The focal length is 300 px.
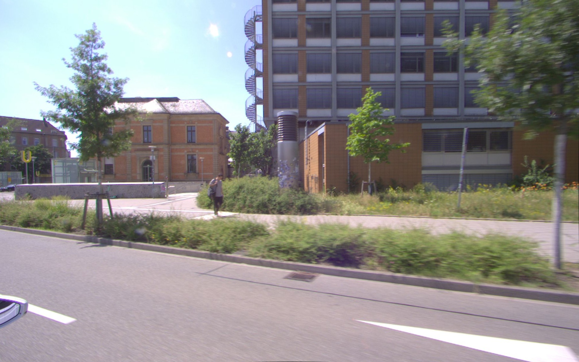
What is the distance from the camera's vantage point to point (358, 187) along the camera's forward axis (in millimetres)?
19792

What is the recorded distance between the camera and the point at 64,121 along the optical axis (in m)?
9.17

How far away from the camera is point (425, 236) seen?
208 inches

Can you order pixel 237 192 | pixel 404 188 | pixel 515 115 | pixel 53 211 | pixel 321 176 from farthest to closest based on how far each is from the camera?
pixel 321 176
pixel 404 188
pixel 237 192
pixel 53 211
pixel 515 115

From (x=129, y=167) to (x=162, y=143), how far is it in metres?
5.94

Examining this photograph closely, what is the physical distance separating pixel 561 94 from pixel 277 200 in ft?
31.3

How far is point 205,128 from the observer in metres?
43.7

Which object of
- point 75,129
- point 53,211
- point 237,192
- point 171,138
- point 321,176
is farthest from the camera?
point 171,138

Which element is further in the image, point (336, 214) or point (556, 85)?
point (336, 214)

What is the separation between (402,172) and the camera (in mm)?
19611

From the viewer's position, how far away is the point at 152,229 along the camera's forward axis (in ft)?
25.7

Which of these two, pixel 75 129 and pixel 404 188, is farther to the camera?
pixel 404 188

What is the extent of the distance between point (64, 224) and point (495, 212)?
14335 mm

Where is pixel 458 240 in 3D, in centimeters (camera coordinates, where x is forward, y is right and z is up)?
(531, 303, -94)

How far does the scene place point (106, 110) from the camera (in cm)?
948

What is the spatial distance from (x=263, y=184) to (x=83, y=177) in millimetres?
31674

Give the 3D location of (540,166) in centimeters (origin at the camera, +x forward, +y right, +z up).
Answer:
(1907, 1618, 124)

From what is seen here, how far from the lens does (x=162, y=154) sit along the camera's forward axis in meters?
43.0

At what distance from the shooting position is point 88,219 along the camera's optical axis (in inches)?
351

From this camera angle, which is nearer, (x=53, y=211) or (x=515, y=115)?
(x=515, y=115)

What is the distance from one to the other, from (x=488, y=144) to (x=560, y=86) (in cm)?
1821

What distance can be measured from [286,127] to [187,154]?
34.3m

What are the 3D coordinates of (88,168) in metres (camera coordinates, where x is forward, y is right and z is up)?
(36.01, -24.45, 2.14)
